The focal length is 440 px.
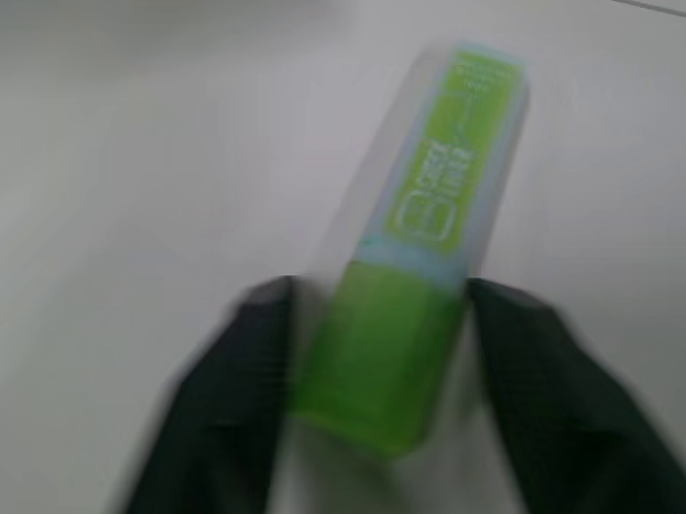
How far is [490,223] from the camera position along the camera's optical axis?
10.6 centimetres

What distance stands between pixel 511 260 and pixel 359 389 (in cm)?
4.8

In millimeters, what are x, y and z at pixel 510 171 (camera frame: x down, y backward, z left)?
(-22, -114, -44)

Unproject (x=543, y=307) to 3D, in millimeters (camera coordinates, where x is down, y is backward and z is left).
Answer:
(9, -79, -36)

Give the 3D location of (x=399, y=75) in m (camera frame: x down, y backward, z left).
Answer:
(-0.054, -0.130, -0.017)

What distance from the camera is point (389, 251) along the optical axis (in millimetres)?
97

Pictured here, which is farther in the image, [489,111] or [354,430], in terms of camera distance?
[489,111]

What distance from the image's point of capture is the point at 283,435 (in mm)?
79

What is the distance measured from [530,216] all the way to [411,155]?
0.03 meters

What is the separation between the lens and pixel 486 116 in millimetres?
114

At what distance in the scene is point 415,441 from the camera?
84 millimetres

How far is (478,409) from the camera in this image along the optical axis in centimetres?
9.0

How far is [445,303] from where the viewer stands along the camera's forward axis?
0.09 metres

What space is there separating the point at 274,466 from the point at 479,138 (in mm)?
88

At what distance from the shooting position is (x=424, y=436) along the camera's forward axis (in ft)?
0.28

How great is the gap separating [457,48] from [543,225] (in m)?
0.06

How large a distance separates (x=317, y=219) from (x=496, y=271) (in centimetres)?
4.4

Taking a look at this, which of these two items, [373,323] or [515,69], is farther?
[515,69]

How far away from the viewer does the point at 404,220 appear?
10.1cm

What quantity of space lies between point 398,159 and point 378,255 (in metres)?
0.03
